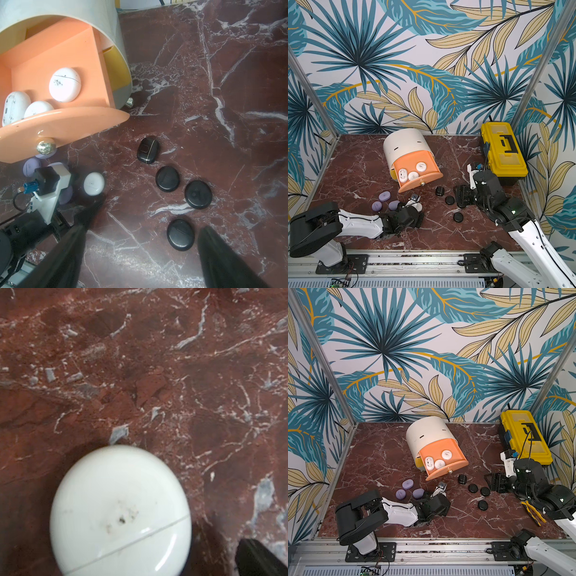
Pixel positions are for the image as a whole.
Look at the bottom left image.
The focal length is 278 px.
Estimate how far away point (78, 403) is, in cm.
12.8
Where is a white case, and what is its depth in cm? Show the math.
Position in the image: (119, 528)
Edge pixels: (50, 539), (190, 517)
Apparent span = √((190 − 50)² + (539 − 517)²) = 142 px
True span ≈ 4.8 cm
Depth = focal length × true span ÷ apparent span = 278 × 4.8 ÷ 142 = 9.4 cm
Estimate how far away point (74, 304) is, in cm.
14.8
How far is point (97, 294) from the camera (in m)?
0.150
